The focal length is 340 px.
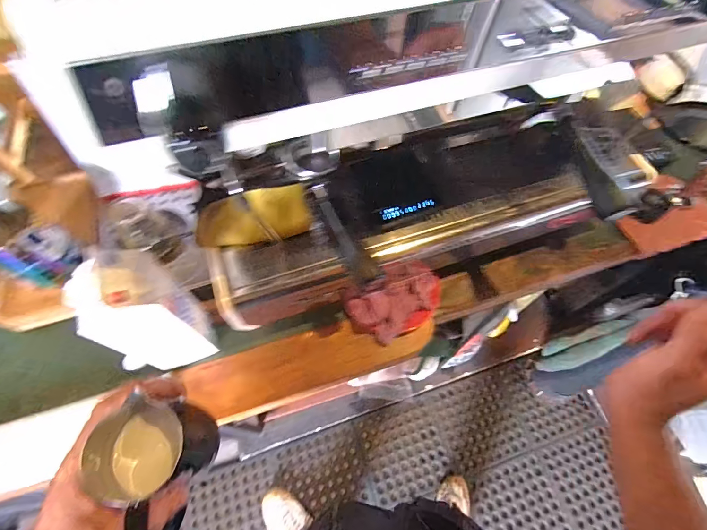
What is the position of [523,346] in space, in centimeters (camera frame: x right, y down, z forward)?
(69.2, 32.9, 138.5)

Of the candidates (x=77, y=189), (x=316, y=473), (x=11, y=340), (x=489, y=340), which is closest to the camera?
(x=11, y=340)

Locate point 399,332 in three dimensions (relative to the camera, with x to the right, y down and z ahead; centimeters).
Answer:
(7.1, 10.5, 52.8)

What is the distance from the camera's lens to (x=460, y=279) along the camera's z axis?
1.927 ft

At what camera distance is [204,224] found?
43.4cm

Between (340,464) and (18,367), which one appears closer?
(18,367)

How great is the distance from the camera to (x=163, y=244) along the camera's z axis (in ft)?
1.829

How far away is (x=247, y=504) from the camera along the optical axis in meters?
1.172

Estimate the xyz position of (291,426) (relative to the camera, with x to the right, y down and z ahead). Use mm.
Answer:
(-226, 588, 1242)

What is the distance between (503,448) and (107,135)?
145.5 centimetres

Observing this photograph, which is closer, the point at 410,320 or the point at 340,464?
the point at 410,320

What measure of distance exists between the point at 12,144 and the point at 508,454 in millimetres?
1631

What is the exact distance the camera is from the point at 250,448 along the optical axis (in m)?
1.227

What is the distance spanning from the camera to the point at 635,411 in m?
0.321

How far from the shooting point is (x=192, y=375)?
50.5cm

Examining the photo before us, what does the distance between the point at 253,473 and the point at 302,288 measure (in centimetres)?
107.2

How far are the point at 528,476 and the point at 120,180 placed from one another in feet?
4.957

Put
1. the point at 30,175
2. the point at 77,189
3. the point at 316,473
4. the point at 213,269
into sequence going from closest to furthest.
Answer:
the point at 213,269
the point at 77,189
the point at 30,175
the point at 316,473

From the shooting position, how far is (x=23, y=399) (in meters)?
0.508

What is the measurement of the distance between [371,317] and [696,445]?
4.184ft

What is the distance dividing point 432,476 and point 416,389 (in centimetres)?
29.2

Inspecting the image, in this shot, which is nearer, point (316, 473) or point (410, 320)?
point (410, 320)

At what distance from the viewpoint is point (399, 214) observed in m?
0.473
